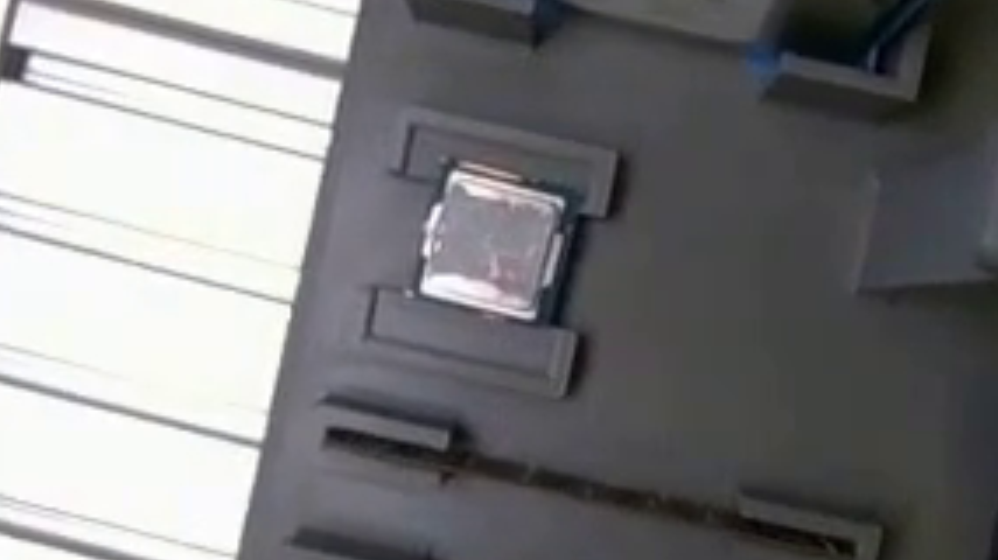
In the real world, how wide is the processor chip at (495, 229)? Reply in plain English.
It measures about 35 mm.
